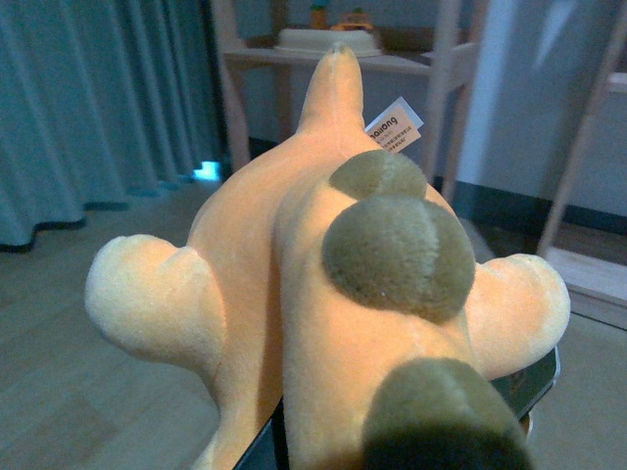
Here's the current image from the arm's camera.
**Question:** What's the depth of the surface at (75, 452) in this frame? Use mm. A rough figure will do.
**Answer:** 625

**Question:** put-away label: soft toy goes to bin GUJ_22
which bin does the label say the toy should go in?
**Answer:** bin GUJ_22

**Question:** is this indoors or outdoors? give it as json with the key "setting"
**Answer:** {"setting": "indoors"}

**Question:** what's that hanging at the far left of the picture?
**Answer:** it's a blue-green curtain.

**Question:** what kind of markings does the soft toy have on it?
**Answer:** dark grey-green rounded patches

